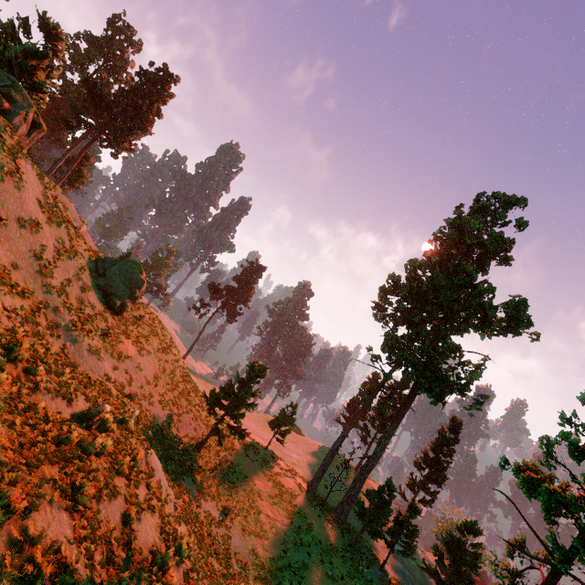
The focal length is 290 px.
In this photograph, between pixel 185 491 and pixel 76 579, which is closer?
pixel 76 579

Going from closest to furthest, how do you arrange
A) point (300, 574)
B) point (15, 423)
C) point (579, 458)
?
point (15, 423) < point (579, 458) < point (300, 574)

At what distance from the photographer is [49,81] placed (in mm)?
23328

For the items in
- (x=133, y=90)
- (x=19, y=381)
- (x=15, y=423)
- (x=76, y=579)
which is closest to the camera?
(x=76, y=579)

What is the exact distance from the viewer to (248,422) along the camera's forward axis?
48156mm

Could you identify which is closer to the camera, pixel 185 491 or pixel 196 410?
pixel 185 491

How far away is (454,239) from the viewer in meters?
34.6

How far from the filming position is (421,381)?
94.5ft

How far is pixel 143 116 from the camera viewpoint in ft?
131

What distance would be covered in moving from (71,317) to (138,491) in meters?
10.1

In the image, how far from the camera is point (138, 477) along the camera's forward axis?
10266mm

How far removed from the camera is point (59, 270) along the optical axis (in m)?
15.8

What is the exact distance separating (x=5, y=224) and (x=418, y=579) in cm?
4451

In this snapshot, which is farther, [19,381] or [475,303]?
[475,303]

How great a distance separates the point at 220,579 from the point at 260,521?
7.03 m

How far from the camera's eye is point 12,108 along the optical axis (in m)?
15.7

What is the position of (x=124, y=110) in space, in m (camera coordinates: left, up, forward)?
(22.79, 24.78, 39.75)

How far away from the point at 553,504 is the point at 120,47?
76.8 metres

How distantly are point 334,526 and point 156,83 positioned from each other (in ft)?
185

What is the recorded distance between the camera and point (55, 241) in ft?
52.6

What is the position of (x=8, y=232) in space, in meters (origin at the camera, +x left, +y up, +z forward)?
(12.04, 2.54, 12.41)

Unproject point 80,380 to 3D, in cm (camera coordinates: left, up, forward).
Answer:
(926, -386, 1280)

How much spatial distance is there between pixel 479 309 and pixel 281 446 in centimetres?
3054
